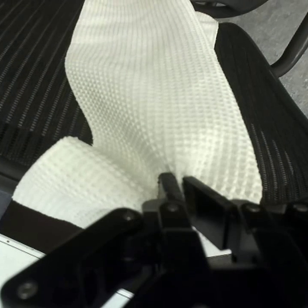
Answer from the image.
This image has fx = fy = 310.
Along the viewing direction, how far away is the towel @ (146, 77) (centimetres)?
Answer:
The depth is 22.7 centimetres.
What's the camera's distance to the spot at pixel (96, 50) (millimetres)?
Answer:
258 millimetres, roughly.
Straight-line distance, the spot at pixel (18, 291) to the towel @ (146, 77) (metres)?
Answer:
Roughly 0.175 metres in a straight line.
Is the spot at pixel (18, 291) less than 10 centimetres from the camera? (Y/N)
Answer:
Y
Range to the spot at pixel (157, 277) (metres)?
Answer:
About 0.093 metres.
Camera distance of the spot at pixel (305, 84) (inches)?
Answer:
About 48.6 inches.
